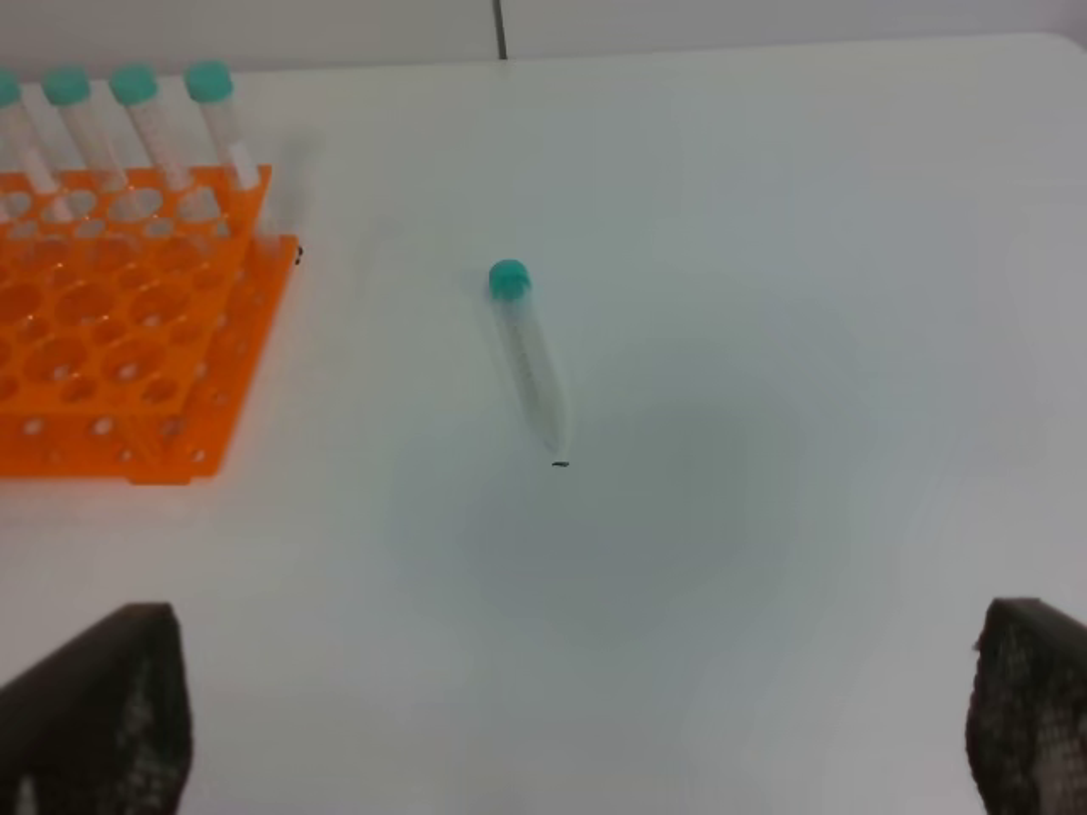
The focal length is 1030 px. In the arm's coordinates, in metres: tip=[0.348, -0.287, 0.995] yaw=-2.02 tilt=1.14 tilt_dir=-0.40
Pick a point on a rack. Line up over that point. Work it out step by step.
Rack: at (121, 357)
Spot straight below the gripper: below the image
Offset right in the image ~ -0.197 m
Offset up in the image ~ 0.267 m
Image right, in the arm's axes = (cos(yaw), sin(yaw)) = (cos(-2.02), sin(-2.02)) = (-0.434, -0.901)
Image up, in the arm's axes = (-sin(yaw), cos(yaw)) = (0.901, -0.434)
Move = offset right * image right + offset up * image up = -0.197 * (-0.434, -0.901) + 0.267 * (0.901, -0.434) = (0.326, 0.062) m
Target = tip + move = (0.348, -0.287) + (0.326, 0.062) = (0.674, -0.225) m
Distance to move = sqrt(0.326**2 + 0.062**2) = 0.332 m
Lined up before moving (within 0.02 m)? 0.332 >= 0.02, so no
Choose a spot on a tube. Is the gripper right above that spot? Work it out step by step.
Tube: at (532, 357)
Spot straight below the gripper: below the image
Offset right in the image ~ -0.022 m
Offset up in the image ~ 0.303 m
Image right, in the arm's axes = (cos(yaw), sin(yaw)) = (cos(-2.02), sin(-2.02)) = (-0.434, -0.901)
Image up, in the arm's axes = (-sin(yaw), cos(yaw)) = (0.901, -0.434)
Move = offset right * image right + offset up * image up = -0.022 * (-0.434, -0.901) + 0.303 * (0.901, -0.434) = (0.283, -0.112) m
Target = tip + move = (0.348, -0.287) + (0.283, -0.112) = (0.631, -0.399) m
Distance to move = sqrt(0.283**2 + (-0.112)**2) = 0.304 m
Lined up (within 0.02 m)? 0.304 >= 0.02, so no
